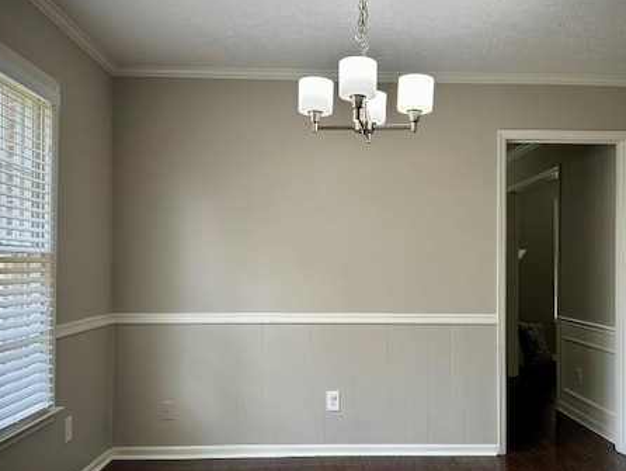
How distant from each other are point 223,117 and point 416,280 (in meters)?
1.64

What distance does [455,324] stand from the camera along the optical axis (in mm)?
3689

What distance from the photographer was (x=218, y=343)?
3748 millimetres

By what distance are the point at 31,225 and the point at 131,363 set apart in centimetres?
127

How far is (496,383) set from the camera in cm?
365

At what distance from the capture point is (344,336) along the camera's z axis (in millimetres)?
3712

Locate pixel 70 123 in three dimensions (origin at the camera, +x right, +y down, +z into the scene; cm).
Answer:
(-130, -60, 325)

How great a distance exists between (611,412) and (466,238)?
163 cm

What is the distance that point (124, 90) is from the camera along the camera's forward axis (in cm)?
386

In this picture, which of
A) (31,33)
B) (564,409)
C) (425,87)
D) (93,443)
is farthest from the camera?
(564,409)

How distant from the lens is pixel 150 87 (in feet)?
12.6

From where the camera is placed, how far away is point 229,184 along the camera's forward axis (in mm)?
3803

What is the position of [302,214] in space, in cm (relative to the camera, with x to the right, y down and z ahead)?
(-6, -14, 378)

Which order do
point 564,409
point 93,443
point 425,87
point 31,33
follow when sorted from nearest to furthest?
point 425,87, point 31,33, point 93,443, point 564,409

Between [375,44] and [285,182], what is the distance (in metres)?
1.04

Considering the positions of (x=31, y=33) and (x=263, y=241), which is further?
(x=263, y=241)

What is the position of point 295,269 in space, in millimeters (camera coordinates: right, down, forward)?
(-110, 222, 3757)

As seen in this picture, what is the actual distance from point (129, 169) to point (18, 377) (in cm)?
158

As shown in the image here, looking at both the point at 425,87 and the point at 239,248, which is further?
the point at 239,248

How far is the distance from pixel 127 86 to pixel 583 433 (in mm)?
4003

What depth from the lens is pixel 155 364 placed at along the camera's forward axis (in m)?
3.76

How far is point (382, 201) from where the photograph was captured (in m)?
3.76

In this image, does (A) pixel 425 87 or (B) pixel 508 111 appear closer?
(A) pixel 425 87
